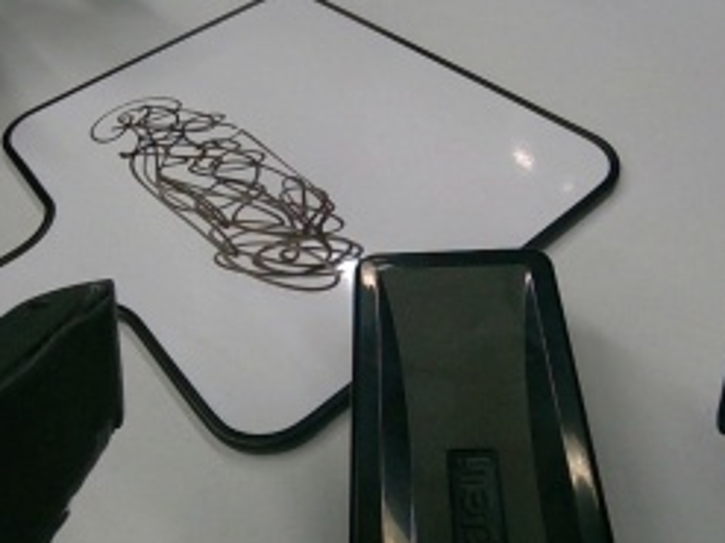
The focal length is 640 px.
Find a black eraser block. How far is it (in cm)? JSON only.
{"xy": [476, 506], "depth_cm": 12.1}
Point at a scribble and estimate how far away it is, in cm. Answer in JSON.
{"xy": [265, 218], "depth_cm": 21.8}
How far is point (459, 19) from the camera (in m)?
0.29
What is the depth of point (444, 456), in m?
0.13
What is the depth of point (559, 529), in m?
0.12
